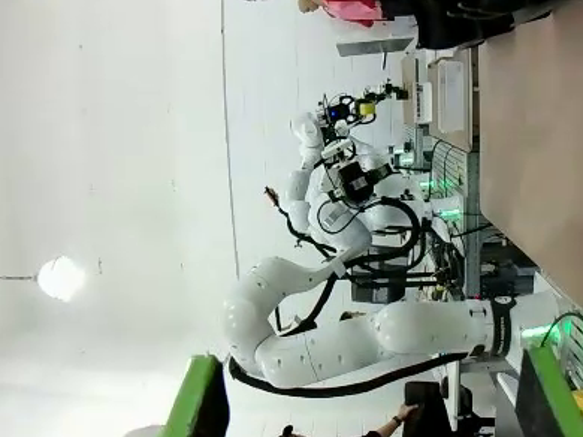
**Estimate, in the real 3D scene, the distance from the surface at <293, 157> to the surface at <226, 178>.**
0.68 m

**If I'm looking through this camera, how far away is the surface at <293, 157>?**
5.20 m

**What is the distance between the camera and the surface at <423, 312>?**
1.06 m

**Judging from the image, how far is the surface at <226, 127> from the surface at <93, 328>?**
2.51 m

